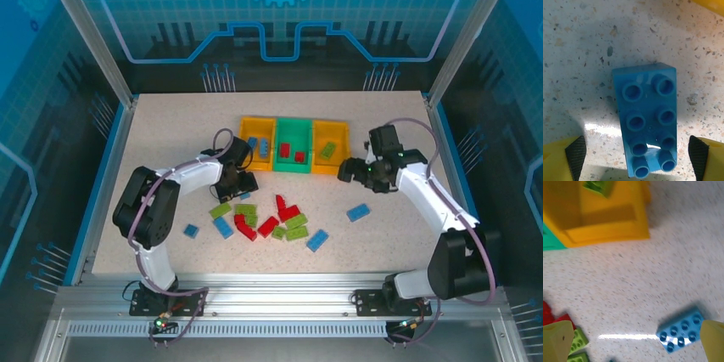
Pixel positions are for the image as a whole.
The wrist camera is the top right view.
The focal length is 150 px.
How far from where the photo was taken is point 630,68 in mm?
82

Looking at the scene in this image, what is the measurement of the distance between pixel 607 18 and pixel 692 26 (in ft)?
0.16

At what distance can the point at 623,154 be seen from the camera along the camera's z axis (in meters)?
0.11

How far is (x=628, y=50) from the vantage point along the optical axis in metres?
0.08

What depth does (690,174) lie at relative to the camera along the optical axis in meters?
0.12

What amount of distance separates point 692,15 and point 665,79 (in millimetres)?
44

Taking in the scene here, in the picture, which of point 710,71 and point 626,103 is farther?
point 710,71

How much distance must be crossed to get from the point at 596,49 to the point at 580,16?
0.058ft

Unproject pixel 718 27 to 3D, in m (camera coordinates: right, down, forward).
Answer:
(0.052, -0.039, 0.088)

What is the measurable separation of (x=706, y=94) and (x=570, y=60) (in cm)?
9.0

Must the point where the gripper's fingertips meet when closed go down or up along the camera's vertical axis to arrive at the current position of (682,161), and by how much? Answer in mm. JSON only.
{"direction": "down", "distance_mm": 24}

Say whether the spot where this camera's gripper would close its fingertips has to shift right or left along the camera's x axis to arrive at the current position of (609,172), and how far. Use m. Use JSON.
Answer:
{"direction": "left", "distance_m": 0.021}

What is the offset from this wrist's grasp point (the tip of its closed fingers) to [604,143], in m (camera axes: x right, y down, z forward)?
(-0.022, 0.002, 0.007)

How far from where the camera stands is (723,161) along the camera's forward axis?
6.1 cm

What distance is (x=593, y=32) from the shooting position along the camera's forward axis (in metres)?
0.08

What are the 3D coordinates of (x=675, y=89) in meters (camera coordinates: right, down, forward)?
(0.022, -0.001, 0.075)

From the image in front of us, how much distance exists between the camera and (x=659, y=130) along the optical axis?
0.264 feet

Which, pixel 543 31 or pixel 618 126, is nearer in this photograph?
pixel 543 31

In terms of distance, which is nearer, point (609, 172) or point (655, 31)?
point (655, 31)

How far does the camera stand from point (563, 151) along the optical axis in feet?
0.23

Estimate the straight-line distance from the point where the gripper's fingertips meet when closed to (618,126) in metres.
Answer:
0.02

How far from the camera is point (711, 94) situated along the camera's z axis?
0.10 meters

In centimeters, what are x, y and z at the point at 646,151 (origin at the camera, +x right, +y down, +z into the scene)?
(0.7, 3.3, 7.8)

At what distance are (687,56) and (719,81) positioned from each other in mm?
31

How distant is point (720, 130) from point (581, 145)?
10.4 centimetres
